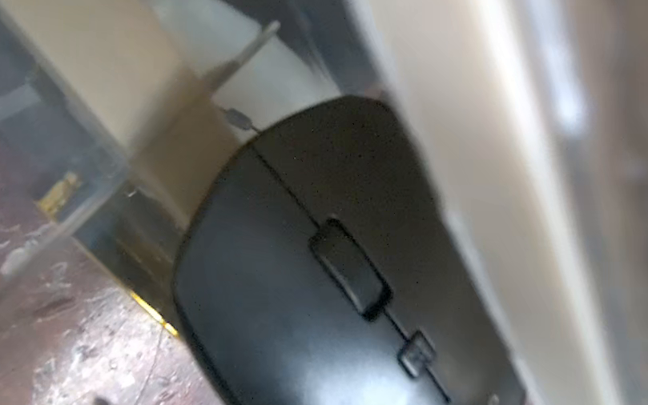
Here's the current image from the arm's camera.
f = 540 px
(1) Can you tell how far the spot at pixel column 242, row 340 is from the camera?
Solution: 8.8 cm.
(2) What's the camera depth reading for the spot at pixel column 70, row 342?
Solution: 17.6 cm.
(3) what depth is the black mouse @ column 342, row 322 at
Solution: 9.5 cm.
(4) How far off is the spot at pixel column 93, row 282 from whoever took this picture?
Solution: 17.7 cm.
